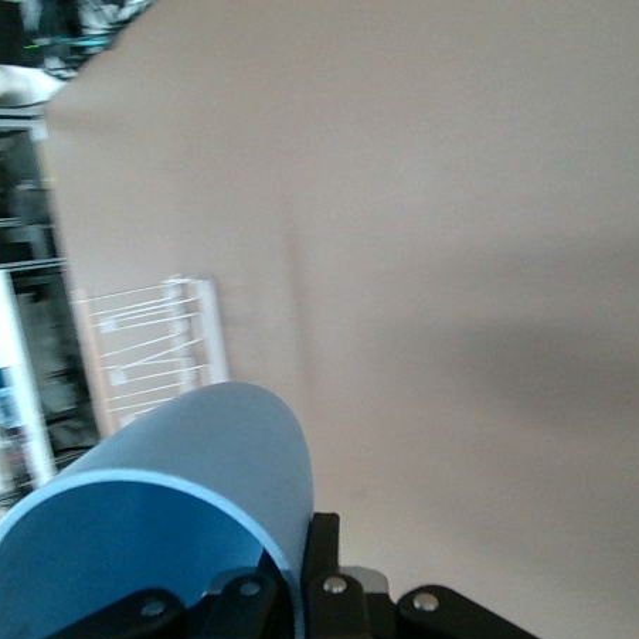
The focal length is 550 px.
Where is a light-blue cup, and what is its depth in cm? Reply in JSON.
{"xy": [150, 532], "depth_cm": 18.5}
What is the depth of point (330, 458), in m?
0.733
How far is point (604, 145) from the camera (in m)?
0.383
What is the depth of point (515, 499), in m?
0.515
